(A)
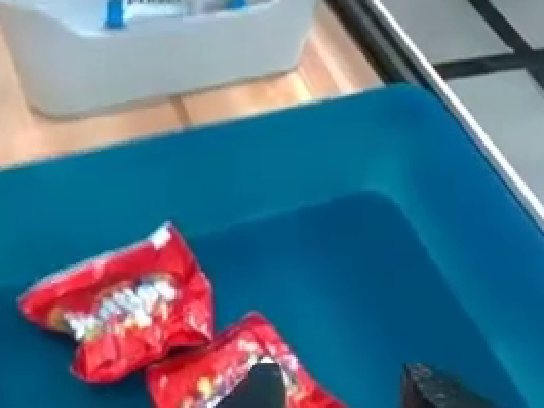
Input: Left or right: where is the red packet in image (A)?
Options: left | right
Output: left
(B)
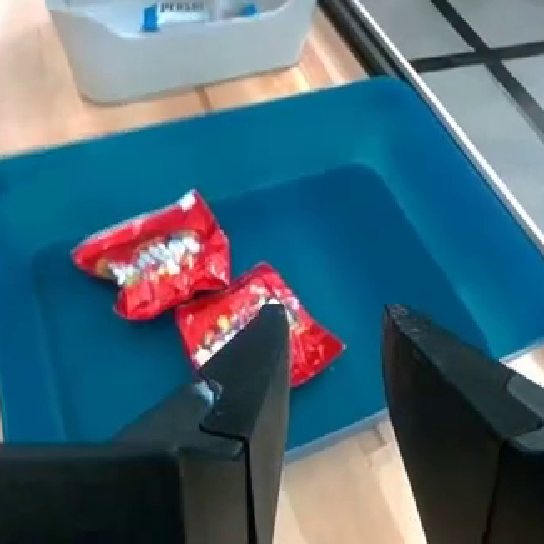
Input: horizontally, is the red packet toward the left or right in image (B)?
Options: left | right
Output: left
